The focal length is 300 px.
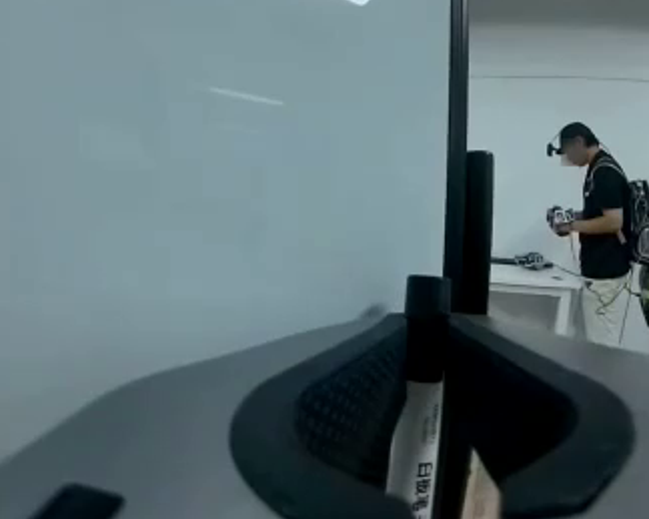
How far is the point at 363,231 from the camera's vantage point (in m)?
0.124

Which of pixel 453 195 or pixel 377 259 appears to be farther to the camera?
pixel 453 195

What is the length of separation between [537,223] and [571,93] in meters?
1.081

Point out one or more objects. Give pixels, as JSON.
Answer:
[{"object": "whiteboard marker", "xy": [417, 443]}]

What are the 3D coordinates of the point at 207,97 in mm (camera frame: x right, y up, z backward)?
(-34, 41, -76)

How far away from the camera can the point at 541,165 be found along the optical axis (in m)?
1.742

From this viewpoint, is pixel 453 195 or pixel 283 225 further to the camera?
pixel 453 195

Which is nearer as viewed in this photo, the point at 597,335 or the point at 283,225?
the point at 283,225

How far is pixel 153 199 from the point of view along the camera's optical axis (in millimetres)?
76

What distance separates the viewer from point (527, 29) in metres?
1.560

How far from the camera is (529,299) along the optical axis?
1.836 meters

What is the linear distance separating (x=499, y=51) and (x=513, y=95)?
0.426 meters

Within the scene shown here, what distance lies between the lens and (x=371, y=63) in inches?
4.25

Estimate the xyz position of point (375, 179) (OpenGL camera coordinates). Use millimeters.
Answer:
(20, 33, -123)

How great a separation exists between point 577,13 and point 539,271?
216.7 cm

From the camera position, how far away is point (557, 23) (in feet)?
4.603

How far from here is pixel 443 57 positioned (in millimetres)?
139

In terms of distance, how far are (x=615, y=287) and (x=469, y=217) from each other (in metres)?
1.732
